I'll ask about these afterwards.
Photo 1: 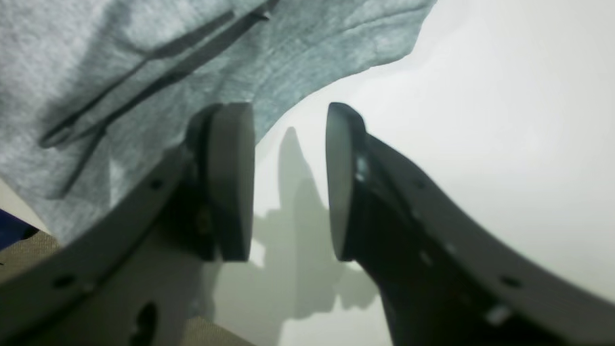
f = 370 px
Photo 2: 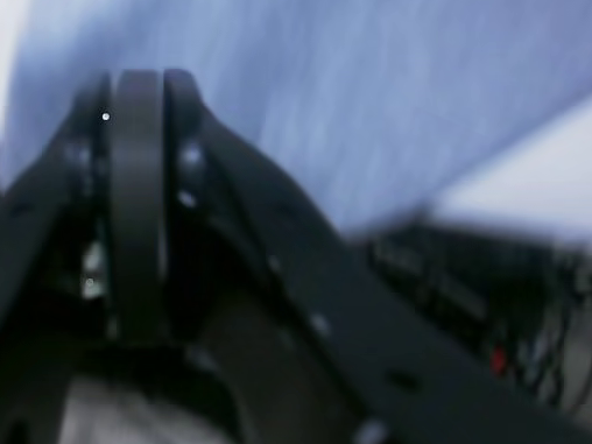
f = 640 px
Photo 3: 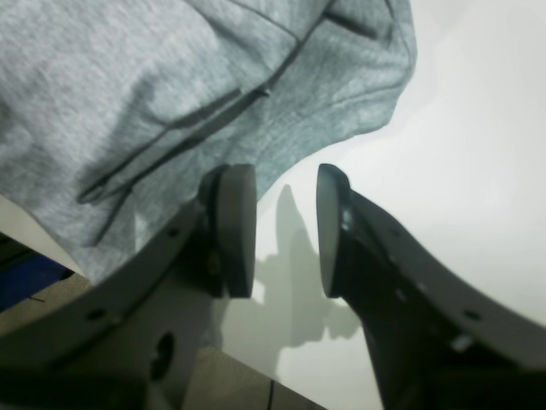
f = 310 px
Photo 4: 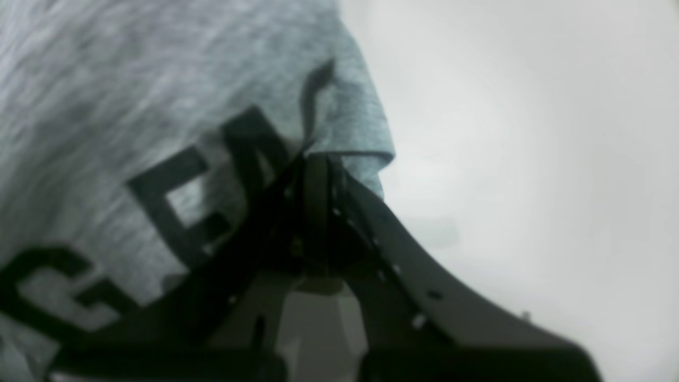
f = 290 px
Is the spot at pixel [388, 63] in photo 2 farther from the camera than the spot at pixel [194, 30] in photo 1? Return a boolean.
True
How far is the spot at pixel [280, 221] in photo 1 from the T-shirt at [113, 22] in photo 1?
105 mm
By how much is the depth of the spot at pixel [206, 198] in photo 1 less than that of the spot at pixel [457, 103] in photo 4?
23 mm
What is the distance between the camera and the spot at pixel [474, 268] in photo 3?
166 mm
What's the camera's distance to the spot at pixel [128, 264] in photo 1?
62 mm
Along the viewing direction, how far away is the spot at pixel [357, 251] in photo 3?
81 mm
